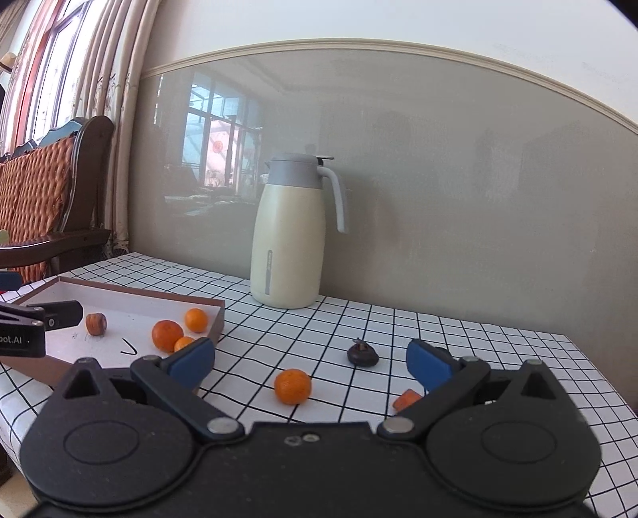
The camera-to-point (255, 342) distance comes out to 41.0 cm.
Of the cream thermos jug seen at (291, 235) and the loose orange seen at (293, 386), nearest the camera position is the loose orange.
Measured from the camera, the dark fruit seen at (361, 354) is 37.6 cm away.
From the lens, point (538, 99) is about 41.9 cm away.
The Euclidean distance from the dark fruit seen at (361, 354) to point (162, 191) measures 67.5 cm.
